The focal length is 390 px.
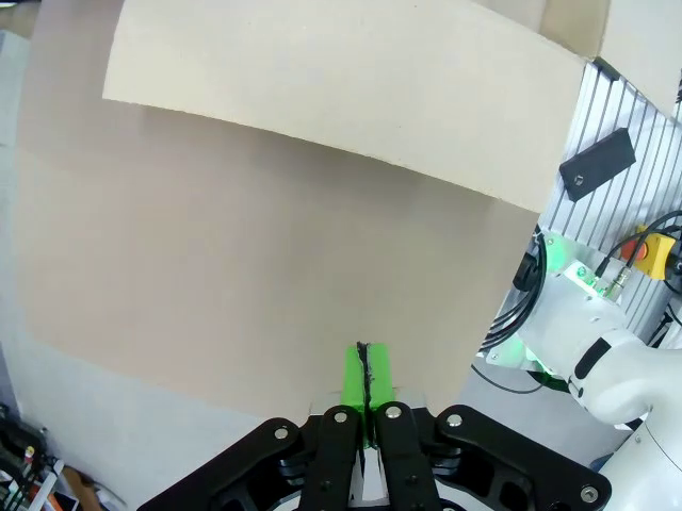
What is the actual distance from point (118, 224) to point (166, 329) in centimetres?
13.1

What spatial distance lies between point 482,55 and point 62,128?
0.401m

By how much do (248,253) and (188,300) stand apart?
0.297 feet

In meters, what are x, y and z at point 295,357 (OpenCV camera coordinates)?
(-0.050, 0.109, 0.424)

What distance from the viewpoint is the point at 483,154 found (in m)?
0.236

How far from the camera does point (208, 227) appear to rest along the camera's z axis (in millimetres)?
366

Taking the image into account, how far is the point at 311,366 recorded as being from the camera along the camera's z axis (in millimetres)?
429

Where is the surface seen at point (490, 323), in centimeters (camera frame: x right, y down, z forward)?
(17.3, 7.2, 41.7)

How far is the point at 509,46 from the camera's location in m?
0.214

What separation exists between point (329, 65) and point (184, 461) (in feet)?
6.629

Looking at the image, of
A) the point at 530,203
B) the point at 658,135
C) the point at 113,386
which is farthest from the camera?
the point at 113,386

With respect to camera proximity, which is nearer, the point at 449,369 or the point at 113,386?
the point at 449,369

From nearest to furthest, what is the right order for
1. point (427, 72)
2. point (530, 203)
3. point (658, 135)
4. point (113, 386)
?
point (427, 72), point (530, 203), point (658, 135), point (113, 386)

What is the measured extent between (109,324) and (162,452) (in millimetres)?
1668

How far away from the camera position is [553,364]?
47.0 cm

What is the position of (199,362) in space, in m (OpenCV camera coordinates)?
(-0.165, 0.120, 0.424)

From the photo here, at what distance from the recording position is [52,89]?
302mm

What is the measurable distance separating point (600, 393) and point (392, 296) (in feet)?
0.911

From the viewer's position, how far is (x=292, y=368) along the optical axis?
0.430 meters

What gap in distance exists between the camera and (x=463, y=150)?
23.5cm

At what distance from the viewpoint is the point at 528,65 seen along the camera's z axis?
8.53 inches

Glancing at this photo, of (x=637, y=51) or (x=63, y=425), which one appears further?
(x=63, y=425)
